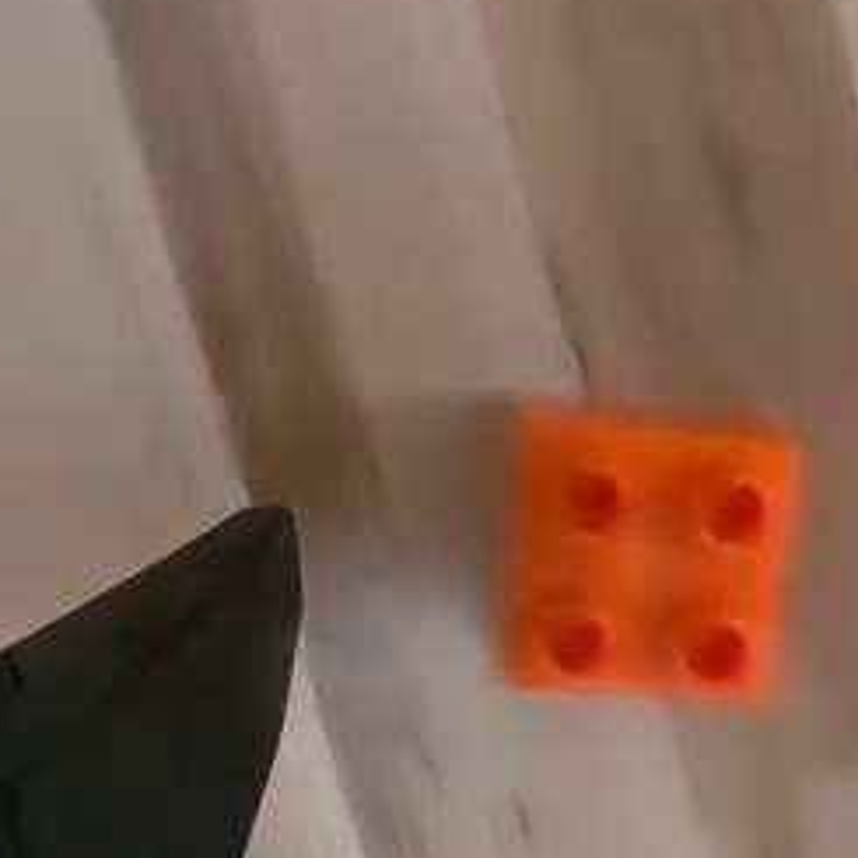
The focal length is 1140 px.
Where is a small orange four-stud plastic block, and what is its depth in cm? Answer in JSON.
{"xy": [656, 513], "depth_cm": 13.0}
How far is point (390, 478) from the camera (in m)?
0.15
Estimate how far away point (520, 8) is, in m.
0.14
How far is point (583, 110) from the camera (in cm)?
14.3
